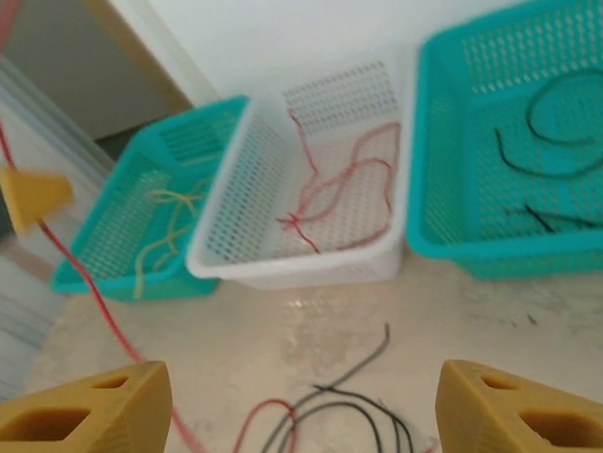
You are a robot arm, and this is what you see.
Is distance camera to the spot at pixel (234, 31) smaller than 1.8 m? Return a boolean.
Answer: true
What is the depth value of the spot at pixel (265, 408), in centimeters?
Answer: 49.2 cm
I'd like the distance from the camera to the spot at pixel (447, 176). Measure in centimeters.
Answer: 49.9 cm
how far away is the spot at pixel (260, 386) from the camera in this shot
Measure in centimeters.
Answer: 51.1 cm
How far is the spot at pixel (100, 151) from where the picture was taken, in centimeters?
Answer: 95.2 cm
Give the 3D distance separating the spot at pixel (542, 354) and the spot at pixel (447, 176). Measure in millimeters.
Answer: 202 mm
